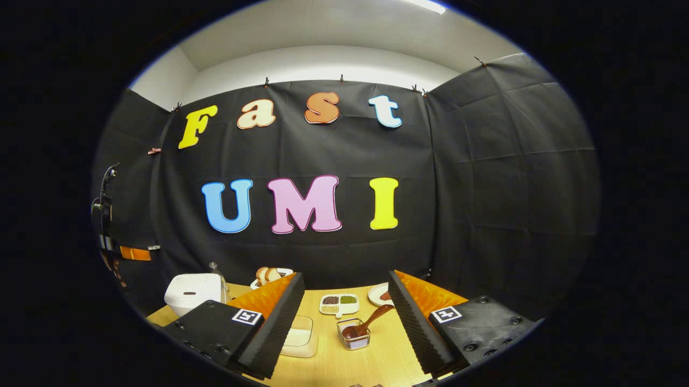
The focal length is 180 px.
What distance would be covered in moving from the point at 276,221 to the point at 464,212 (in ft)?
3.26

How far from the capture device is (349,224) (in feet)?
2.82

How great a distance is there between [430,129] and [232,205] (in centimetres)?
137.5

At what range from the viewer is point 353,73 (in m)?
1.00

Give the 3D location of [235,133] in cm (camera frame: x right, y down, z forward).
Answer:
(-60.5, -40.2, 73.5)

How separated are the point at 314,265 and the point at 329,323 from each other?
400mm

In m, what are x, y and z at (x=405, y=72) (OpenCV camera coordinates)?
(0.573, -1.376, 1.162)

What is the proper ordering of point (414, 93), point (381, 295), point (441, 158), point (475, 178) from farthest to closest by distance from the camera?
point (414, 93) → point (441, 158) → point (475, 178) → point (381, 295)

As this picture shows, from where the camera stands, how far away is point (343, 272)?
2.745 ft

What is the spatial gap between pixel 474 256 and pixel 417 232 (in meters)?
0.39

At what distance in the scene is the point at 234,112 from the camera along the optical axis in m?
0.72

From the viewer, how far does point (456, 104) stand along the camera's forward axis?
793 mm

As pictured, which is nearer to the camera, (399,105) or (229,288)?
(229,288)

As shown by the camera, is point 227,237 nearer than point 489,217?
No

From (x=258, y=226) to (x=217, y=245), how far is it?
1.002ft

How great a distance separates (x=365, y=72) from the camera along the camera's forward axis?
1030mm

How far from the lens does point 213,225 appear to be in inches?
28.34

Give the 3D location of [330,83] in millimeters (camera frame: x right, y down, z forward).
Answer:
(-103, -847, 887)

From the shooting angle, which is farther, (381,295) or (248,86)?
(248,86)

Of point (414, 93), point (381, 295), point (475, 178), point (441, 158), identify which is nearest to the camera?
point (381, 295)

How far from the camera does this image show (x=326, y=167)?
862 mm

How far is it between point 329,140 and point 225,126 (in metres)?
0.62

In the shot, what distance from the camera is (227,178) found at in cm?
74.4
